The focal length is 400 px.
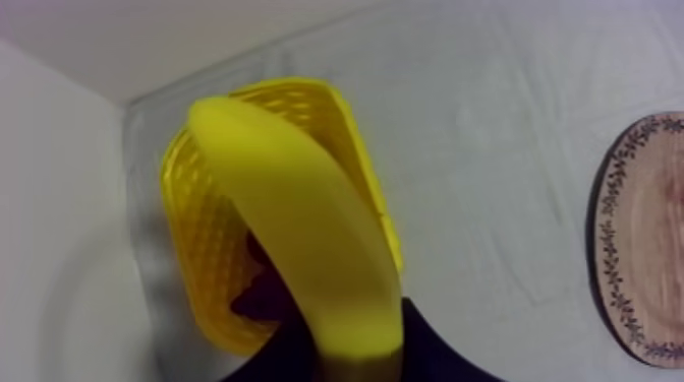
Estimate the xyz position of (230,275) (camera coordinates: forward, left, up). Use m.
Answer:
(0.370, 0.109, -0.080)

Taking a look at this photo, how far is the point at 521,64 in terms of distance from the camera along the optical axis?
1.337 ft

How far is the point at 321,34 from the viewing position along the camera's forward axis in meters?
0.46

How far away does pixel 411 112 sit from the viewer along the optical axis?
1.402ft

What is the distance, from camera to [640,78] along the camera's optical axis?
373 millimetres

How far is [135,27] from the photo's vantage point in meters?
0.37

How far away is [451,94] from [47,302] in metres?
0.49

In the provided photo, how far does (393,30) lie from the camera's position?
0.44 meters

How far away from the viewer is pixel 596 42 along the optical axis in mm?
390

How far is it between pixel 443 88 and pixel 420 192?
0.399 feet

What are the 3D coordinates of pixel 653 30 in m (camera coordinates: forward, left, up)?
(0.372, -0.423, 0.222)

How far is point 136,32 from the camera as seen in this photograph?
37.9 cm

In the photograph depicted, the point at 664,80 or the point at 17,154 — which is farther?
the point at 664,80

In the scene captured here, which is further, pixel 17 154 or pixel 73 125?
pixel 73 125

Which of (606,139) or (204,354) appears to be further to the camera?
(204,354)

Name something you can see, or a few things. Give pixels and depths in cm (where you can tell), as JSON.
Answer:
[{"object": "basket", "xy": [204, 234], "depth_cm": 37.2}, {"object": "banana", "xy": [294, 234]}]

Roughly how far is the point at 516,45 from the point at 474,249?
24.6 centimetres

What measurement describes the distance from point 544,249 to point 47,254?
20.87 inches
